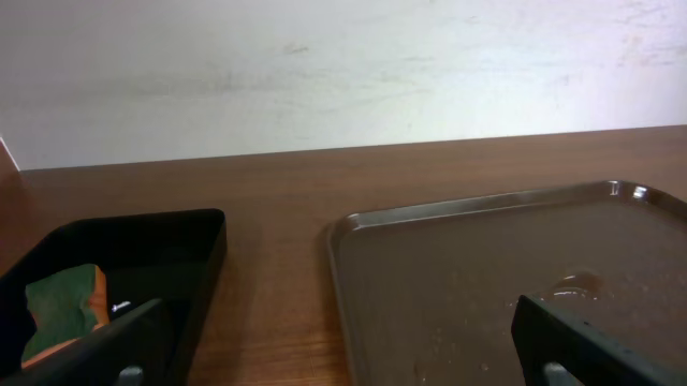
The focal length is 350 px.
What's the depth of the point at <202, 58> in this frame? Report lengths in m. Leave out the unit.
0.52

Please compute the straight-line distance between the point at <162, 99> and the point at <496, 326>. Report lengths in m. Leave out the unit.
0.56

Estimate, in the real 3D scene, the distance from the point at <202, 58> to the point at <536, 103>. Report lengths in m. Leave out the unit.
0.55

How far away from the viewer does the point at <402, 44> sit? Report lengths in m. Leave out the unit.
0.53

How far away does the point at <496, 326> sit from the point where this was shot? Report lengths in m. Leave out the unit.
0.28

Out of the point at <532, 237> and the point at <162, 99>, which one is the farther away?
point at <162, 99>

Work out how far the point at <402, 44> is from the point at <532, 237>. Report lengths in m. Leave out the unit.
0.34

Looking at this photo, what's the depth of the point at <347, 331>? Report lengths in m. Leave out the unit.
0.28

